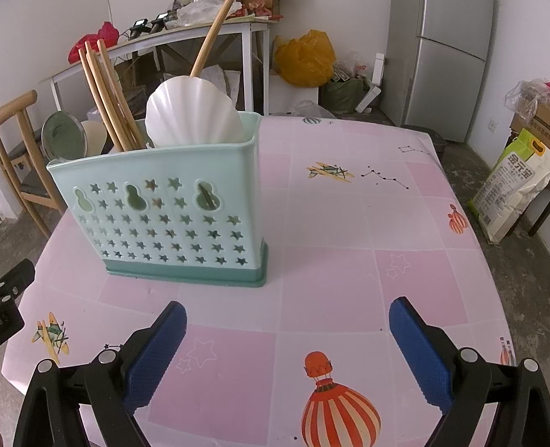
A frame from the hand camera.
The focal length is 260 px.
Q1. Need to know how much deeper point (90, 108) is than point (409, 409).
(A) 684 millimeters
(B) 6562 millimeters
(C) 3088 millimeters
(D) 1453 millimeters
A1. D

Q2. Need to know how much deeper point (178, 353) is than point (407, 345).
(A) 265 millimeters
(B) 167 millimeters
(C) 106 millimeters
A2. C

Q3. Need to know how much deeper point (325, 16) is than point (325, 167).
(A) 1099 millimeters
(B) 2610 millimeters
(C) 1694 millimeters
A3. A

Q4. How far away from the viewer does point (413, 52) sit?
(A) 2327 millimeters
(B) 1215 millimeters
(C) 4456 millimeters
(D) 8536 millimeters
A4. B

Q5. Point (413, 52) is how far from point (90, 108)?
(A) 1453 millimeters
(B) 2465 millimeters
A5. B

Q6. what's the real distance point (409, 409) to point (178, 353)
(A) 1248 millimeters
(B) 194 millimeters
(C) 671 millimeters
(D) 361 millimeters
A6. B

